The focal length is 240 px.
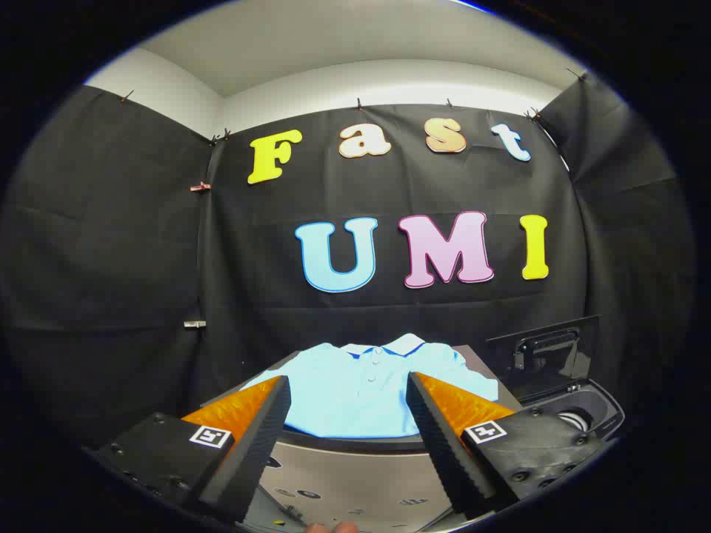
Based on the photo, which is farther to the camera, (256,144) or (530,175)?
(256,144)

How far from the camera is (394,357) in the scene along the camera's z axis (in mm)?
363

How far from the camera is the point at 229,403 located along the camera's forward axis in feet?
0.29

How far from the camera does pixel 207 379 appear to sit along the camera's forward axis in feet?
2.82

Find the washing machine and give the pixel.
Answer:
[583,414]

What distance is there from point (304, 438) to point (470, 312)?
84.6cm

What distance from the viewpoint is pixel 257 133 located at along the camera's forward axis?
1.04 m

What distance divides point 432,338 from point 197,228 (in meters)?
1.17

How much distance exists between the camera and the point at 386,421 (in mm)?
197

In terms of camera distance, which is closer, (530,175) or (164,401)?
(164,401)

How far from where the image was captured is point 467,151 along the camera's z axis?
906mm

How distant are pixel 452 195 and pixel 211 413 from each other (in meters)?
1.03

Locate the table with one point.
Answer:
[349, 481]

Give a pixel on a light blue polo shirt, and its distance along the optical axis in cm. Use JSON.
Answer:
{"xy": [357, 389], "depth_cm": 27.6}

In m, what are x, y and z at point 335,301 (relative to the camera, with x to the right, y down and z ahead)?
(-0.076, 0.157, 0.935)

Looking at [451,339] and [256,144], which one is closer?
[451,339]

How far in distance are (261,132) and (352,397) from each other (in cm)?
137.5

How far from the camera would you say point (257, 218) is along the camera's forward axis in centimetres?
100.6

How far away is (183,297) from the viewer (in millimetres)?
839

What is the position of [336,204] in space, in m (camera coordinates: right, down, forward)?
(-0.076, -0.291, 0.963)
